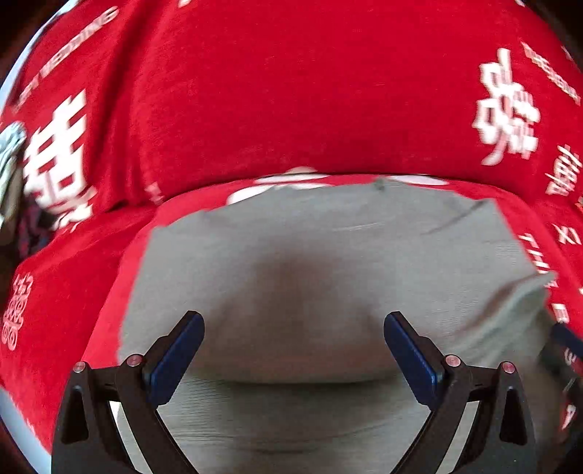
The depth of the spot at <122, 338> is 0.14 meters.
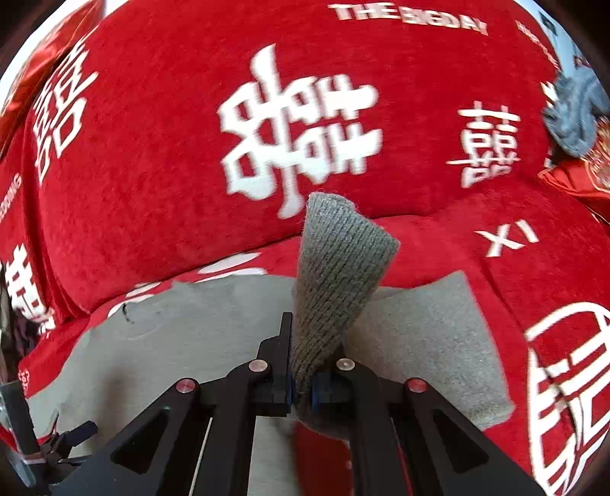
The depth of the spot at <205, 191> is 0.25 meters.
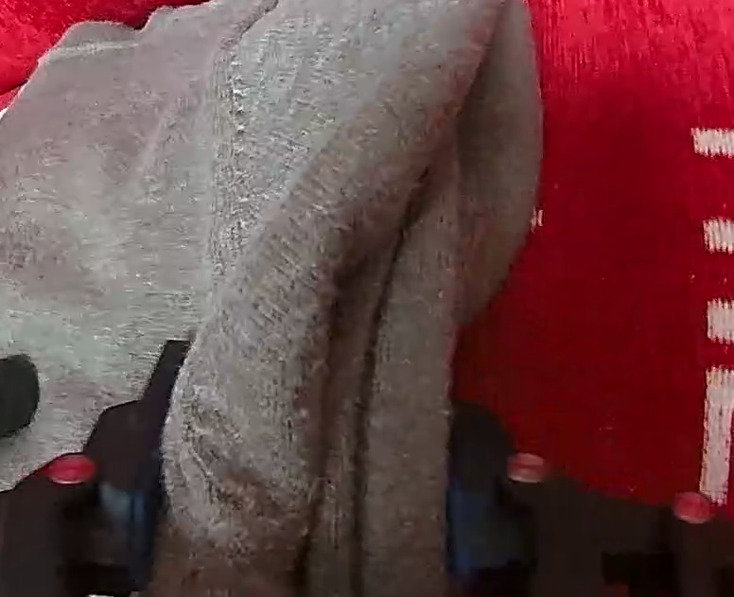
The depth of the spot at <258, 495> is 0.08 meters.
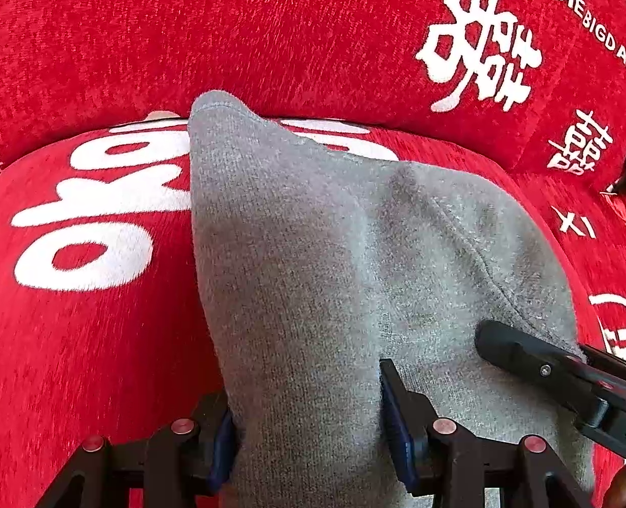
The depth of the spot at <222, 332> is 0.09 meters.
